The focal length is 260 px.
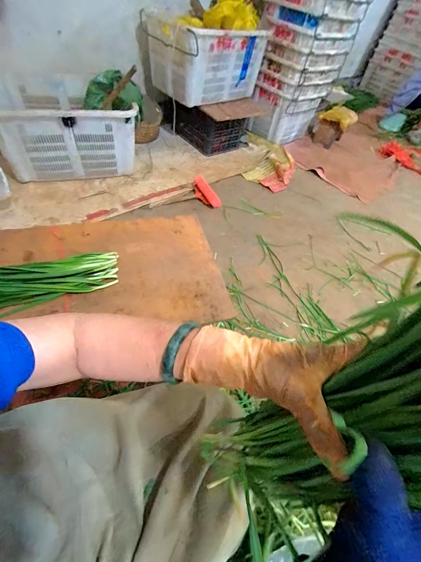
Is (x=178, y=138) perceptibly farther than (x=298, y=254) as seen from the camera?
Yes

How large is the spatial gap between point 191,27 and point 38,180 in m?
1.08

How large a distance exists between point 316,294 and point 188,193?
0.87m

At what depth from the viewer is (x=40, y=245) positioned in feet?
2.33

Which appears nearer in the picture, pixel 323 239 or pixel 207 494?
pixel 207 494

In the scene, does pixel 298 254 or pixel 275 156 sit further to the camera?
pixel 275 156

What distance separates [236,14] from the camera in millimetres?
1256

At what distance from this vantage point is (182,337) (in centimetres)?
25.8

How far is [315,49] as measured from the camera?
152.2 centimetres

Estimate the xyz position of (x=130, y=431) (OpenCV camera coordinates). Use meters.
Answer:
(-0.129, 0.242, 0.419)

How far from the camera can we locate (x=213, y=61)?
53.28 inches

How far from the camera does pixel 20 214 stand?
1.22 meters

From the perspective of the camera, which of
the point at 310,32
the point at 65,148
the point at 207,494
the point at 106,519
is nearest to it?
the point at 106,519

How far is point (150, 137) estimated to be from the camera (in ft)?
5.80

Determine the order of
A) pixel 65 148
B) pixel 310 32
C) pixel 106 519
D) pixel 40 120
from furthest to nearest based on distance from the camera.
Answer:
pixel 310 32, pixel 65 148, pixel 40 120, pixel 106 519

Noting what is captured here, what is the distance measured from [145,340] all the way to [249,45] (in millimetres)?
1826

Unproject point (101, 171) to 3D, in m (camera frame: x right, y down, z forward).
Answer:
(-0.582, -0.584, 1.392)

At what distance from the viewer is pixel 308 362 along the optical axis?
21.9 centimetres

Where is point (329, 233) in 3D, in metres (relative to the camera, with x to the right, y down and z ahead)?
(0.639, -0.255, 1.405)

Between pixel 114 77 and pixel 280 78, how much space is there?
3.430 feet

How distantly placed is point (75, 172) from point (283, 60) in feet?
4.60

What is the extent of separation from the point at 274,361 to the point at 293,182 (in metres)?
1.61

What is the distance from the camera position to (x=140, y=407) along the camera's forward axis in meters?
0.44
